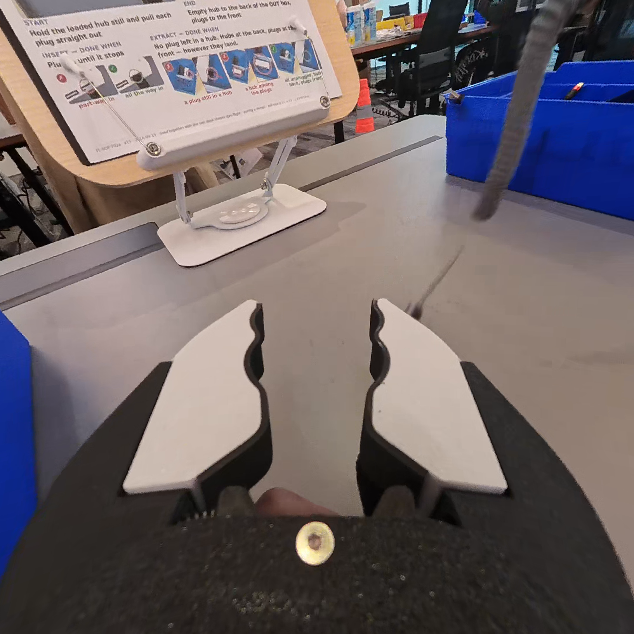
Is the grey table @ x=552, y=376 less than 0.13 metres away from where the picture was taken? no
Point x=268, y=195 and the blue bin @ x=568, y=146: which of them is farther from the lens? point x=268, y=195
From the camera's viewpoint, is the wooden board @ x=343, y=86 closer in than point x=520, y=101? no
Say the depth of the white stand @ x=242, y=223. around 0.444 metres
How much distance lies between the wooden board @ x=343, y=86 and the grey table @ x=552, y=376, point to point? around 0.382 metres
How much distance separates the camera from point x=168, y=370? around 0.088 metres
Depth estimate for point x=81, y=392, please. around 0.262 metres
Please tell me the depth of point x=284, y=505 as seen from the camera. around 0.173 metres
